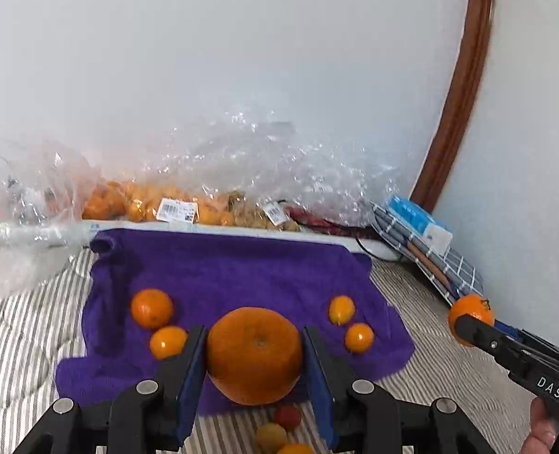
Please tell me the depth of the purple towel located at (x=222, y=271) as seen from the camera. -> around 354 millimetres
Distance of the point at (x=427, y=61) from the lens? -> around 558 millimetres
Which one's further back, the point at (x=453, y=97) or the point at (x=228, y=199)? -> the point at (x=453, y=97)
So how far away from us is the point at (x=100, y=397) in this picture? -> around 150 millimetres
